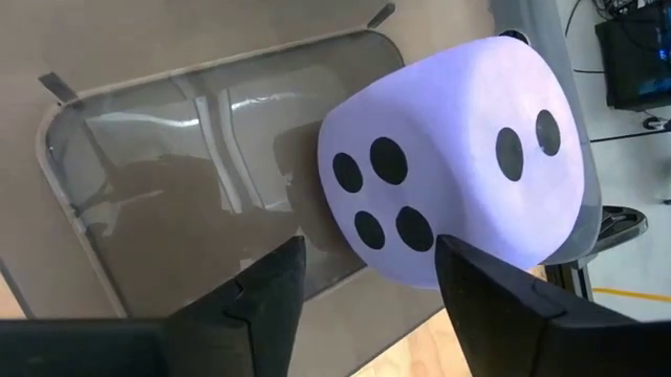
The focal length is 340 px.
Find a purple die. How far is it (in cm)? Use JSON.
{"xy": [460, 157], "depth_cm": 10.1}
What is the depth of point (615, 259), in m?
1.843
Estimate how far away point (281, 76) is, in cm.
16.9
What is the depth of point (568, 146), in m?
0.127
